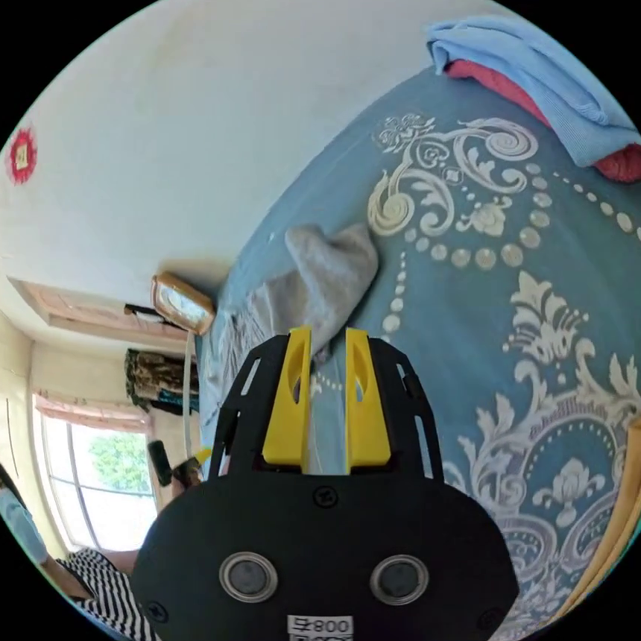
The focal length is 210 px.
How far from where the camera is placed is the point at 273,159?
0.44 m

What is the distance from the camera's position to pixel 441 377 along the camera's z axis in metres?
0.16

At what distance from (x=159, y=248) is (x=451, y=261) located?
912 millimetres

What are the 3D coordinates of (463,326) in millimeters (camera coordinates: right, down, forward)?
(119, 3, 150)

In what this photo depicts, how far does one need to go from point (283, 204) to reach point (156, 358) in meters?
2.11

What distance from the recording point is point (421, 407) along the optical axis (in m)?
0.07

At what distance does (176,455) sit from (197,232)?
2.87 metres

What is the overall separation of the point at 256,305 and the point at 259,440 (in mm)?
424

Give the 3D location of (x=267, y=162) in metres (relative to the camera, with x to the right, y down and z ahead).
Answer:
(-0.138, -0.409, 0.447)

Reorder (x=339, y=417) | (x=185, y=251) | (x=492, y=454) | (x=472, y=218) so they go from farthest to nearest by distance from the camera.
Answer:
(x=185, y=251), (x=339, y=417), (x=472, y=218), (x=492, y=454)

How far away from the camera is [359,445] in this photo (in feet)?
0.20

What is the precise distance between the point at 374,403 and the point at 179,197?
729 mm

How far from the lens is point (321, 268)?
10.62 inches

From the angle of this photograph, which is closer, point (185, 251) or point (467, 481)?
point (467, 481)

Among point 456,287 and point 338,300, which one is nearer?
point 456,287

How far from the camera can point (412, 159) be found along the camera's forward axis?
0.22 metres

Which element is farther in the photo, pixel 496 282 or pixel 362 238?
pixel 362 238

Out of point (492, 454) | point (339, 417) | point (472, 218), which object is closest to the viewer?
point (492, 454)

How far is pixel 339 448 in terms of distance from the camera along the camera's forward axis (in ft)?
0.74

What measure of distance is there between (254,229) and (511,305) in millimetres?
720

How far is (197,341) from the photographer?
110.4 cm

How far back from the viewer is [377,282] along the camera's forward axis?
23.2 centimetres

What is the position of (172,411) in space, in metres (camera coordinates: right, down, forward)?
(-1.771, 1.034, 1.977)
